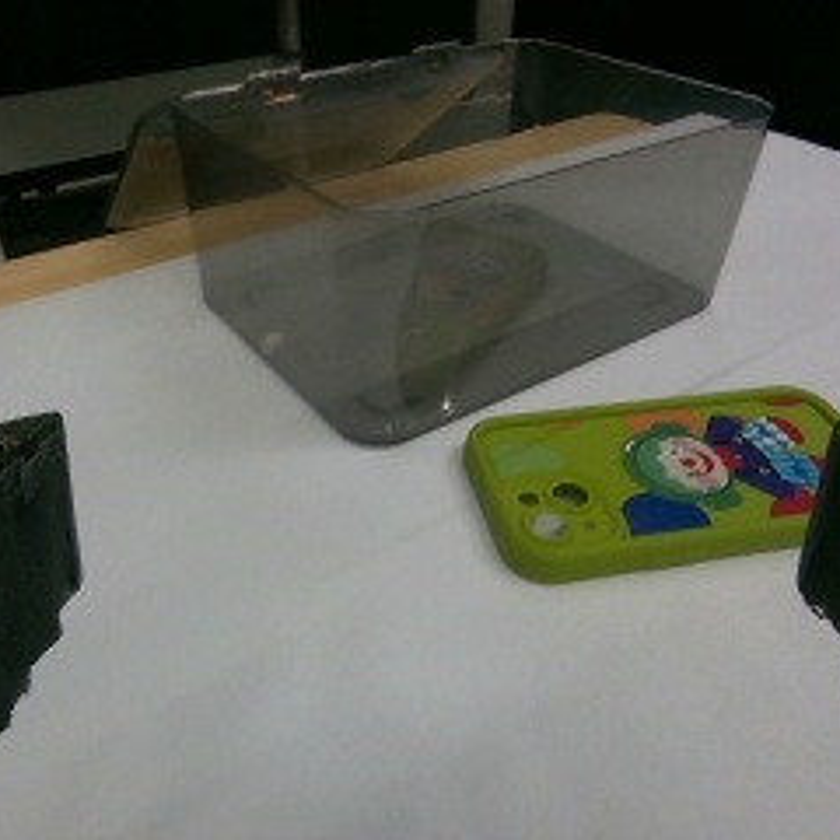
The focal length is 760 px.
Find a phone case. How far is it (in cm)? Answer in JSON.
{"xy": [652, 481], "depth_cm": 27.1}
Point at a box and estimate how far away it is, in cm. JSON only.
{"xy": [463, 201], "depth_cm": 25.2}
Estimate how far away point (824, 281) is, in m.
0.413
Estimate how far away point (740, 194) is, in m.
0.350
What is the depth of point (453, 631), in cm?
23.4
